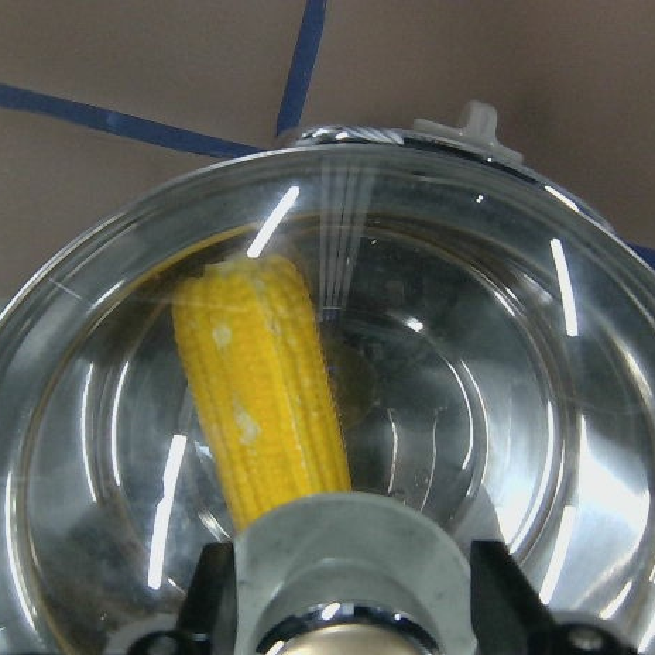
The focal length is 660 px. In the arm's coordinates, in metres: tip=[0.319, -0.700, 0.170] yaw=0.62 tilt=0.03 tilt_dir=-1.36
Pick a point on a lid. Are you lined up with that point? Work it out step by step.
Lid: at (531, 394)
Where the gripper would land: (351, 575)
Error right in the picture ≈ 0.079 m
Error up in the picture ≈ 0.018 m
Picture right, in the arm's axes = (cos(yaw), sin(yaw)) = (cos(0.62), sin(0.62)) = (0.814, 0.581)
Picture up, in the arm's axes = (-sin(yaw), cos(yaw)) = (-0.581, 0.814)
Move = error right × picture right + error up × picture up = 0.079 × (0.814, 0.581) + 0.018 × (-0.581, 0.814) = (0.054, 0.061) m
Goal = tip + move = (0.319, -0.700) + (0.054, 0.061) = (0.373, -0.639) m
Distance to move = √(0.054² + 0.061²) = 0.081 m
Lined up (within 0.02 m)? 0.081 ≥ 0.02, so no
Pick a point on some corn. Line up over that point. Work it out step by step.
Corn: at (246, 323)
Where the gripper would land: (351, 575)
Error right in the picture ≈ -0.031 m
Error up in the picture ≈ 0.054 m
Picture right, in the arm's axes = (cos(yaw), sin(yaw)) = (cos(0.62), sin(0.62)) = (0.814, 0.581)
Picture up, in the arm's axes = (-sin(yaw), cos(yaw)) = (-0.581, 0.814)
Move = error right × picture right + error up × picture up = -0.031 × (0.814, 0.581) + 0.054 × (-0.581, 0.814) = (-0.057, 0.026) m
Goal = tip + move = (0.319, -0.700) + (-0.057, 0.026) = (0.262, -0.674) m
Distance to move = √((-0.057)² + 0.026²) = 0.063 m
Lined up before the move (within 0.02 m)? 0.063 ≥ 0.02, so no
